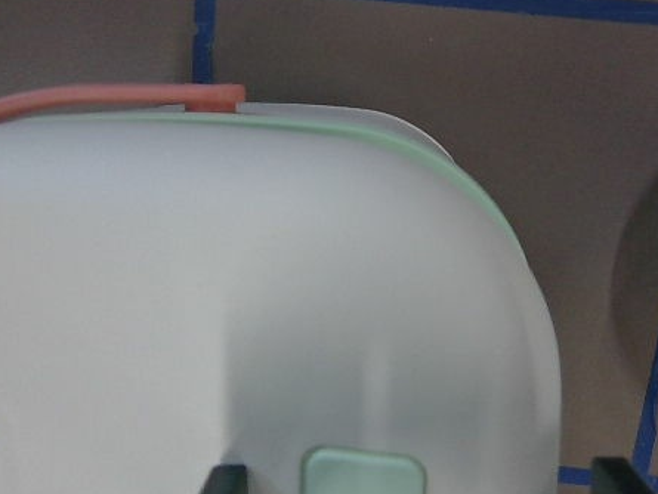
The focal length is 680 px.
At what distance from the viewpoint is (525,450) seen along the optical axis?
157 mm

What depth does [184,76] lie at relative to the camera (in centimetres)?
33.3

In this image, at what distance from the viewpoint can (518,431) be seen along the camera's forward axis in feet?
0.51

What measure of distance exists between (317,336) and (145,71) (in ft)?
0.75

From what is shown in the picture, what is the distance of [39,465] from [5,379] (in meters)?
0.02

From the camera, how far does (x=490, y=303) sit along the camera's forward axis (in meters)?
0.16

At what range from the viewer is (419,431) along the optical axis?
15.3 cm

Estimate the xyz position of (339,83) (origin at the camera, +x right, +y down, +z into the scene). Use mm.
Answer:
(5, -78, 326)

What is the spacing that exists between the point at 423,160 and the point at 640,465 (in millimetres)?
277

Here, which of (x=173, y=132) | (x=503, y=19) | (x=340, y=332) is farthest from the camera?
(x=503, y=19)

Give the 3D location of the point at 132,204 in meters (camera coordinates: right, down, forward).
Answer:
(-0.045, -0.010, 0.160)

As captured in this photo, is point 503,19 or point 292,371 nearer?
point 292,371

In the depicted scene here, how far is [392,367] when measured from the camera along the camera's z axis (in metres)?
0.15

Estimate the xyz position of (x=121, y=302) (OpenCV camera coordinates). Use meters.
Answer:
(-0.047, 0.013, 0.158)

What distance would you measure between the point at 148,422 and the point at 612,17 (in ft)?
0.88

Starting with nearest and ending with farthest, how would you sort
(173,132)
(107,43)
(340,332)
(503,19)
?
(340,332) → (173,132) → (503,19) → (107,43)

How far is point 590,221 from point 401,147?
195 millimetres

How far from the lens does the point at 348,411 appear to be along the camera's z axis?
0.500 feet

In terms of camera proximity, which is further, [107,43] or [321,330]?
[107,43]

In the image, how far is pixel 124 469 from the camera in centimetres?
16.5

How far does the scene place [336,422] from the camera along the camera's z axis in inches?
6.02

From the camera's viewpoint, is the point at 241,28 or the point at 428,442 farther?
the point at 241,28
